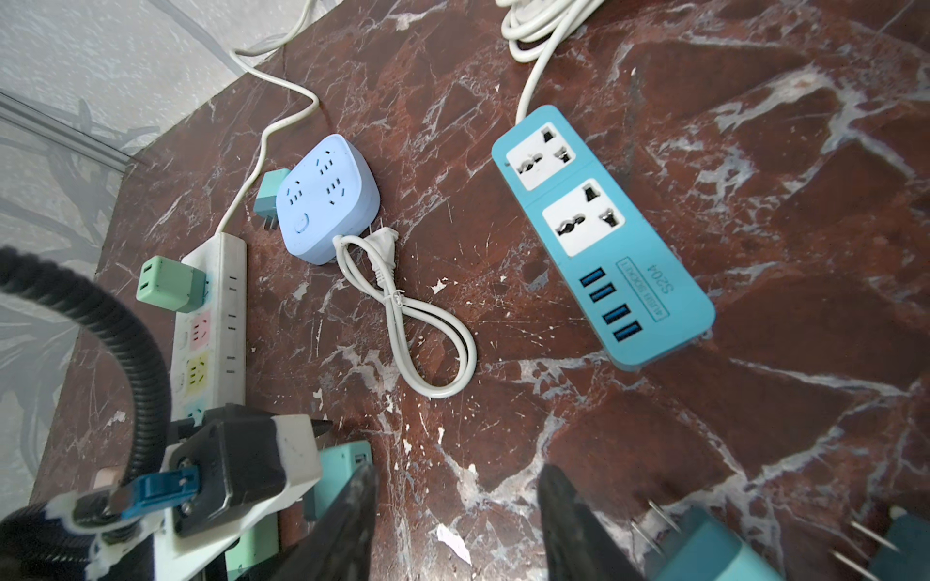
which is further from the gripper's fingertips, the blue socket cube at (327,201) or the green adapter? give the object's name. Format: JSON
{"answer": "green adapter"}
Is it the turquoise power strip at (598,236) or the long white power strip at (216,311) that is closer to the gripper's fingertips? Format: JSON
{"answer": "turquoise power strip"}
